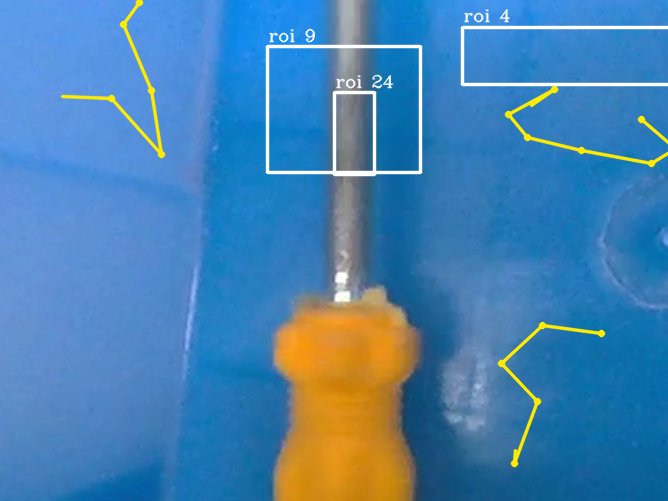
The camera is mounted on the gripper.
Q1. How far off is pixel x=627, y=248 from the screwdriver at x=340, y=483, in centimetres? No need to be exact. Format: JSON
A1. {"estimate_cm": 4}

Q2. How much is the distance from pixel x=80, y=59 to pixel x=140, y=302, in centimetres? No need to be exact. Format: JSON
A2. {"estimate_cm": 3}

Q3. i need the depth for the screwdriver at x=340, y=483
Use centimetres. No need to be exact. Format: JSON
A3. {"estimate_cm": 8}

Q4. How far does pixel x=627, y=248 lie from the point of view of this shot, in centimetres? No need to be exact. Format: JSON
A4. {"estimate_cm": 10}

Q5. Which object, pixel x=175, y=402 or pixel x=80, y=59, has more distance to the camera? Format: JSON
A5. {"estimate": "pixel x=175, y=402"}

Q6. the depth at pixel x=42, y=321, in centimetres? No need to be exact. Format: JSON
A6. {"estimate_cm": 9}

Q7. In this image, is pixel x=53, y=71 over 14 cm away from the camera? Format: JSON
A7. {"estimate": false}

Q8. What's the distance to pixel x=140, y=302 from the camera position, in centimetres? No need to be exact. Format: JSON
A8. {"estimate_cm": 10}

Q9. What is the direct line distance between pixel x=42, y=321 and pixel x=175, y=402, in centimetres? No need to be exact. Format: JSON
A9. {"estimate_cm": 3}

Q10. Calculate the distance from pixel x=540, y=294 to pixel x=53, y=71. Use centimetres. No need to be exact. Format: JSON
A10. {"estimate_cm": 6}

